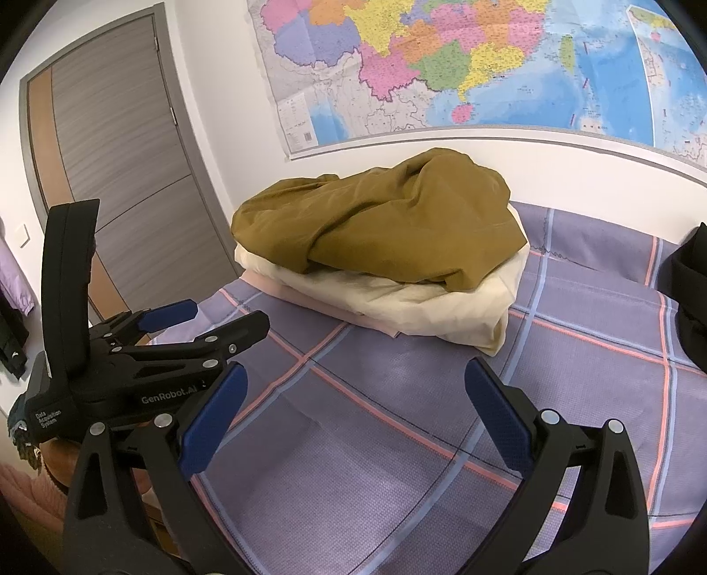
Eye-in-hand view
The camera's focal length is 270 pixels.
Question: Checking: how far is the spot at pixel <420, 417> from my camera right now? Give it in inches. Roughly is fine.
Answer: roughly 7 inches

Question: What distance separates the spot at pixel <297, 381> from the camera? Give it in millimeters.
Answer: roughly 220 millimeters

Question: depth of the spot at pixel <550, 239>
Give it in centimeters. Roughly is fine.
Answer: roughly 27 centimeters

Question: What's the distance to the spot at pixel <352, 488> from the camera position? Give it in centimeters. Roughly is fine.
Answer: roughly 13 centimeters

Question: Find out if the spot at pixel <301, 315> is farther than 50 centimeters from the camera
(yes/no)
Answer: no

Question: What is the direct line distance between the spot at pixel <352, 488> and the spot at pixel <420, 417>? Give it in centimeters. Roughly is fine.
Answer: roughly 7 centimeters

